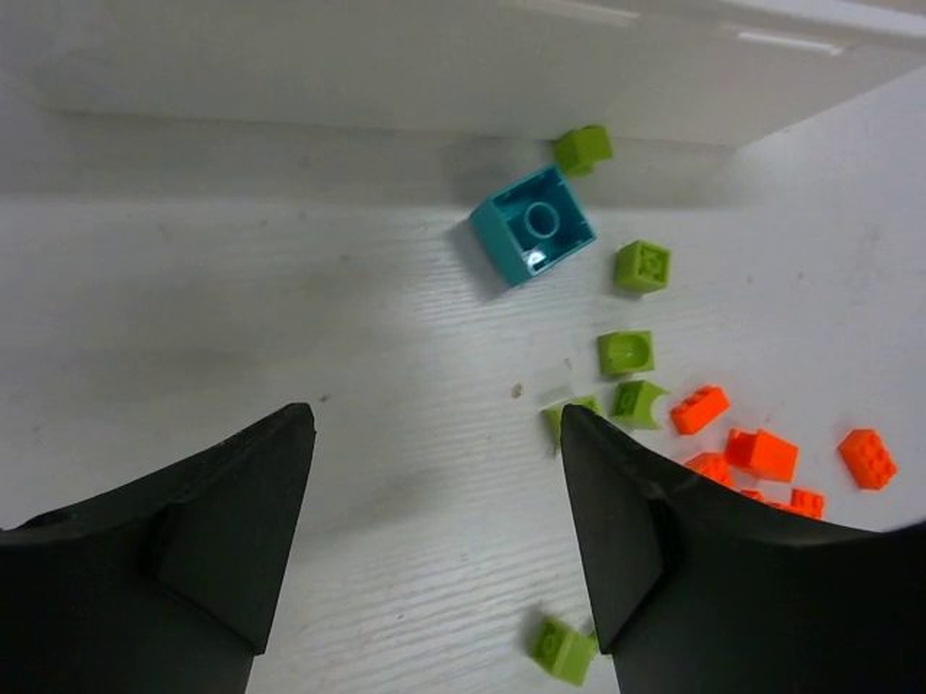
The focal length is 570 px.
**Determine the physical width of the lime-green lego @ (644, 263). Give it in cm.**
roughly 2.1cm

**Hey, how wide's the lime-green brick @ (625, 353)? Give it in cm.**
About 2.1cm.

**what depth is the lime-green brick @ (625, 353) at
Give it in cm.**
It's roughly 22.0cm from the lens.

**At what distance from the camera does the lime-green lego @ (644, 263) appear? Give it in cm.**
Its depth is about 22.3cm.

